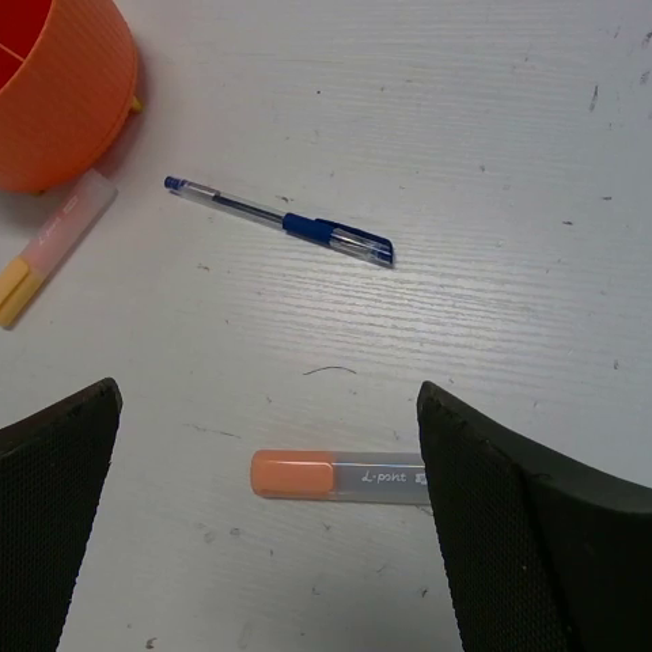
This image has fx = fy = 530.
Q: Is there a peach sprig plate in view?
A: no
Q: Give me the longest visible dimension of the pale cap at (x=292, y=474).
A: It measures roughly 4 centimeters.
